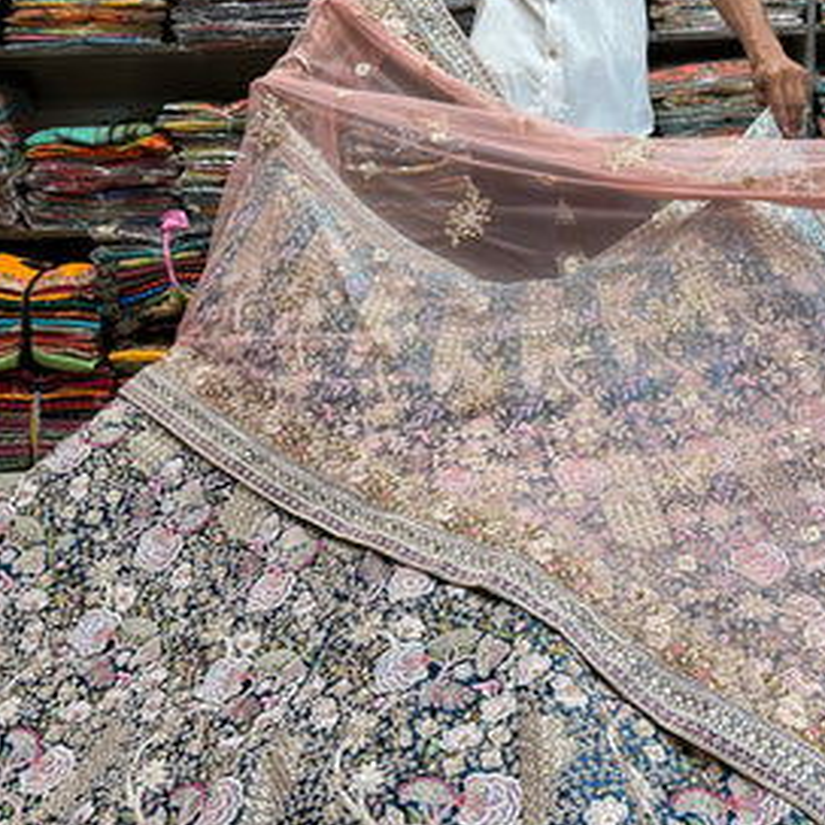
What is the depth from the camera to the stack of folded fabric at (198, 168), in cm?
356.8
